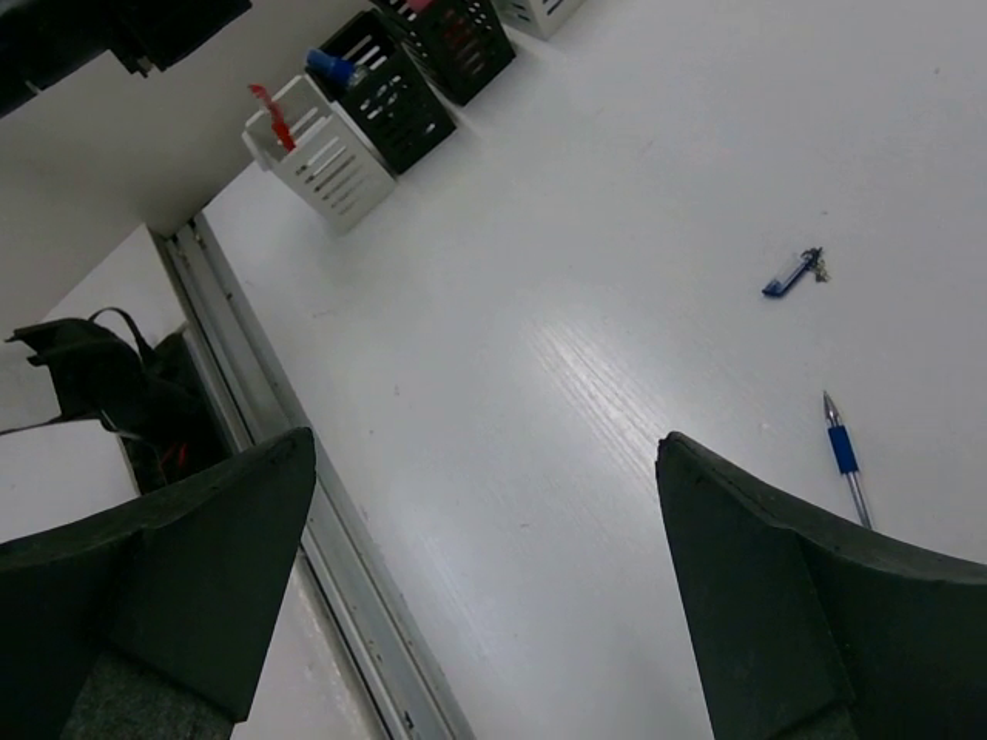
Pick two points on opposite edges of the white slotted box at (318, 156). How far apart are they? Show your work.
Actual span ≈ 7.4 cm
Edge pixels: (286, 184), (349, 130)
Span in the image = √((349 − 286)² + (184 − 130)²) = 83 px
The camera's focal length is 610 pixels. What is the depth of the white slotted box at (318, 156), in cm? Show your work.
Distance from the camera = focal length × actual span / span in the image = 610 × 7.4 / 83 = 54.4 cm
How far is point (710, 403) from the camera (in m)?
0.41
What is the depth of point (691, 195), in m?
0.48
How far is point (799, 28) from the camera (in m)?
0.49
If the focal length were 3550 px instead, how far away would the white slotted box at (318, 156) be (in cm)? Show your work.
Distance from the camera = focal length × actual span / span in the image = 3550 × 7.4 / 83 = 316.5 cm
